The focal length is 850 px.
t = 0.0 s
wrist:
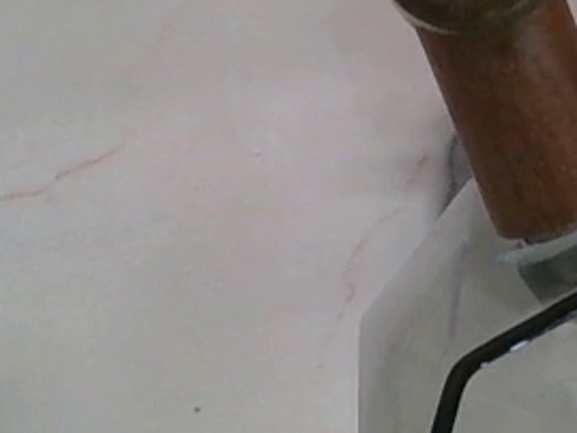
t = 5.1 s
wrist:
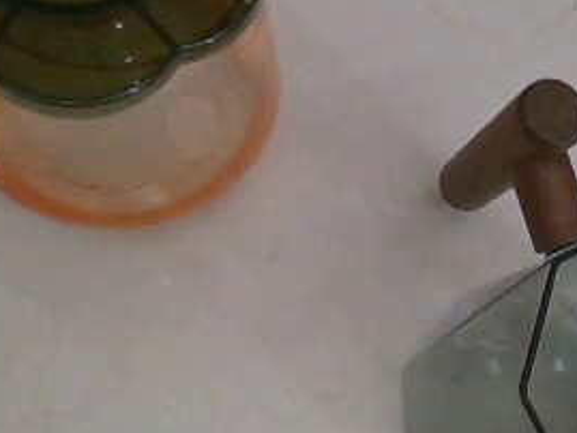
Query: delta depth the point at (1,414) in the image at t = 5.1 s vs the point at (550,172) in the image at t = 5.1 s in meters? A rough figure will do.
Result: 0.04 metres
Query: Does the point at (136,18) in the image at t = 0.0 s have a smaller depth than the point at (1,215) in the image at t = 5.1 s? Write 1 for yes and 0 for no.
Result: 0
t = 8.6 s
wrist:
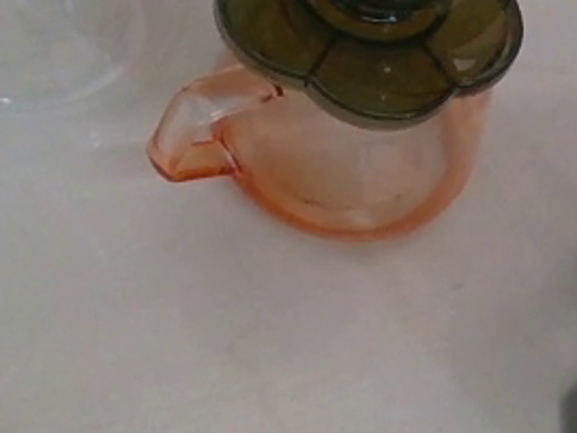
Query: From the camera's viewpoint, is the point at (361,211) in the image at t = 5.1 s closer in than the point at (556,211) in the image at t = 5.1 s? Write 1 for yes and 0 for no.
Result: 0
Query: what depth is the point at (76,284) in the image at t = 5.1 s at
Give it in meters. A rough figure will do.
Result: 0.27 metres
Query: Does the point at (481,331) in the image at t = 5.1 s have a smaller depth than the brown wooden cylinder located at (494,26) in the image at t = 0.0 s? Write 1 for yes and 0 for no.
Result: 0
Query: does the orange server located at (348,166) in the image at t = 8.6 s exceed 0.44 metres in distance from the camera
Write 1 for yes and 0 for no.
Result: 0
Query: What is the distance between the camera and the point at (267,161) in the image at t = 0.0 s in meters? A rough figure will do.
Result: 0.34 metres
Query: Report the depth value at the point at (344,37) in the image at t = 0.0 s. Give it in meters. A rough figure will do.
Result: 0.35 metres
